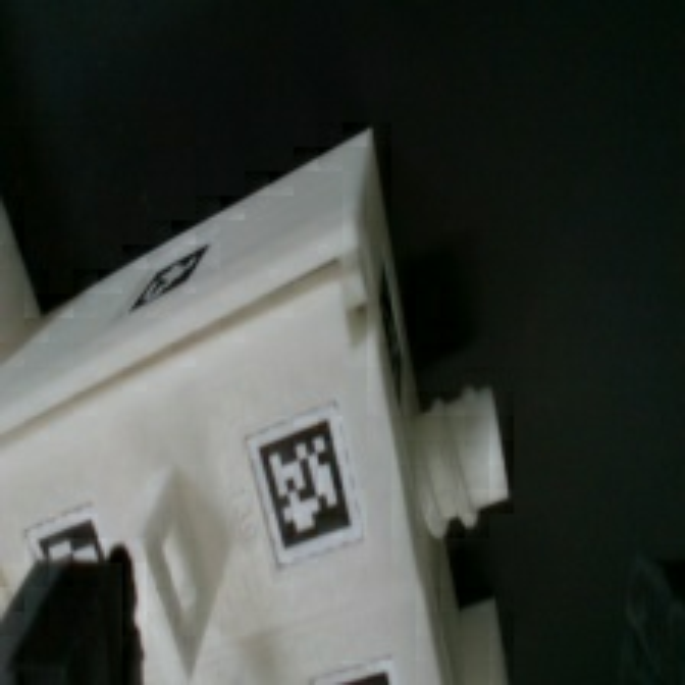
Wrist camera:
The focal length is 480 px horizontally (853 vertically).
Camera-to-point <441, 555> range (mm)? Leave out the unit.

179

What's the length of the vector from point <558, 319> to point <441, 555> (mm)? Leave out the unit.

63

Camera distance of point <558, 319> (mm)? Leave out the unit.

170

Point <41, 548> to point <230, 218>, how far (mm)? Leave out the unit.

80

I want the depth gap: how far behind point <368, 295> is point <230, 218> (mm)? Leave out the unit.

42

